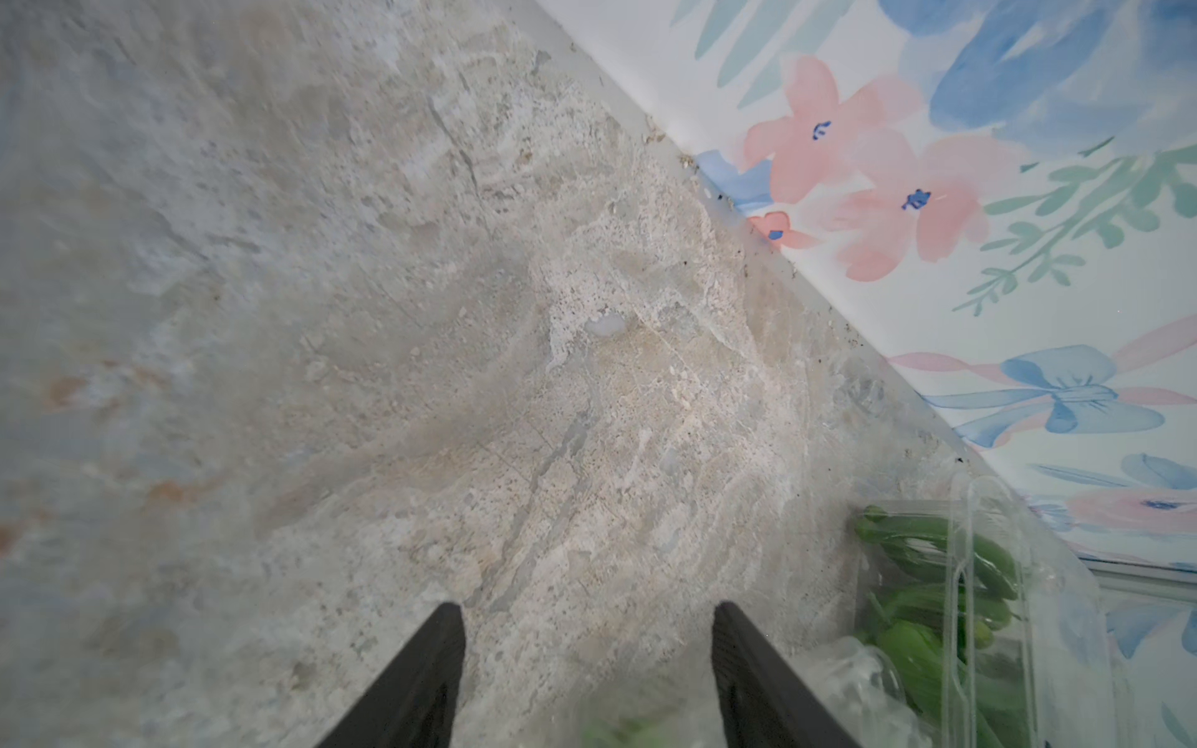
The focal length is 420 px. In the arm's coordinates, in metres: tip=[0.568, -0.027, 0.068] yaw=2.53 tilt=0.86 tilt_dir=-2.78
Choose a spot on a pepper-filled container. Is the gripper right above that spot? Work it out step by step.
Pepper-filled container: pixel (982, 616)
Going straight down, the gripper lands at: (507, 576)
Gap right in the image: about 0.262 m
Gap up in the image: about -0.043 m
Image right, in the arm's axes = (cos(yaw), sin(yaw)) = (cos(2.53), sin(2.53)) = (-0.819, 0.574)
Image up, in the arm's axes = (-sin(yaw), cos(yaw)) = (-0.574, -0.819)
Move = gap right * image right + gap up * image up = 0.262 * (-0.819, 0.574) + (-0.043) * (-0.574, -0.819) = (-0.190, 0.186) m
New position = tip + move = (0.568, -0.027) + (-0.190, 0.186) = (0.378, 0.159) m
Length of the move = sqrt((-0.190)^2 + 0.186^2) = 0.266 m
Lined up (within 0.02 m)? 0.266 >= 0.02, so no
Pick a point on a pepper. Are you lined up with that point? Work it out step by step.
Pepper: pixel (891, 531)
Going straight down, the gripper lands at: (507, 576)
Gap right in the image: about 0.221 m
Gap up in the image: about 0.000 m
Image right, in the arm's axes = (cos(yaw), sin(yaw)) = (cos(2.53), sin(2.53)) = (-0.819, 0.574)
Image up, in the arm's axes = (-sin(yaw), cos(yaw)) = (-0.574, -0.819)
Move = gap right * image right + gap up * image up = 0.221 * (-0.819, 0.574) + 0.000 * (-0.574, -0.819) = (-0.181, 0.127) m
New position = tip + move = (0.568, -0.027) + (-0.181, 0.127) = (0.387, 0.100) m
Length of the move = sqrt((-0.181)^2 + 0.127^2) = 0.221 m
Lined up (within 0.02 m)? 0.221 >= 0.02, so no
